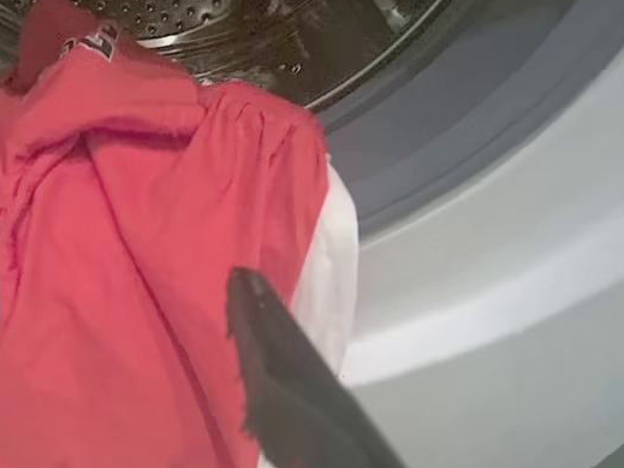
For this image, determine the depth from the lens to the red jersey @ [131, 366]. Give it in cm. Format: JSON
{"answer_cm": 22.7}
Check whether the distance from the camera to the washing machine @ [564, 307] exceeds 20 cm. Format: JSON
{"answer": true}
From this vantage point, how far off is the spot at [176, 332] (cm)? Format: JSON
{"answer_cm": 22.3}
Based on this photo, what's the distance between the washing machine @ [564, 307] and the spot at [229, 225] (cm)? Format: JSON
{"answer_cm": 15.5}
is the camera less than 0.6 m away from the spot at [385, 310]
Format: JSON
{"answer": true}
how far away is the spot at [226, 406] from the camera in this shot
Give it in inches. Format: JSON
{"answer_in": 9.2}
